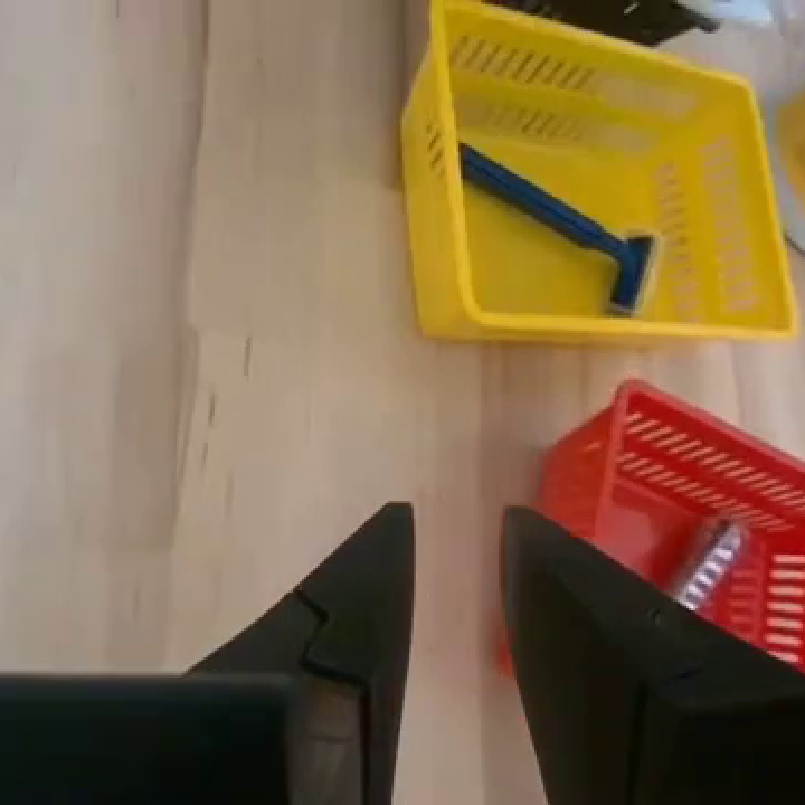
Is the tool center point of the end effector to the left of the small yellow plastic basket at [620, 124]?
Yes.
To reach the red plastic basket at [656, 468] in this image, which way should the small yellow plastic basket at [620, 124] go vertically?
Down.
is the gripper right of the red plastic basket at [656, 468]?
No.
